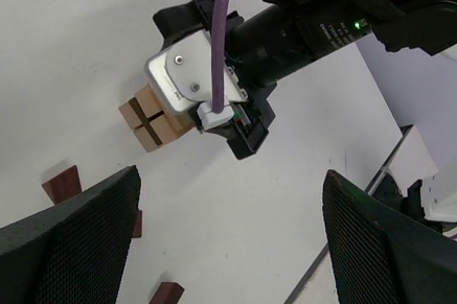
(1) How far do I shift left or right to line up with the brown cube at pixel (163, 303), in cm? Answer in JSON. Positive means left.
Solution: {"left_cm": 7.7}
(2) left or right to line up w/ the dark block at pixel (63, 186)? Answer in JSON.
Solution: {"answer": "left"}
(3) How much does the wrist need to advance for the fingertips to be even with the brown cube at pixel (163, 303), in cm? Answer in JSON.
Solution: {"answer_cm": 4.3}
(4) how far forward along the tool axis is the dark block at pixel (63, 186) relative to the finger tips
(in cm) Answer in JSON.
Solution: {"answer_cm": 12.2}
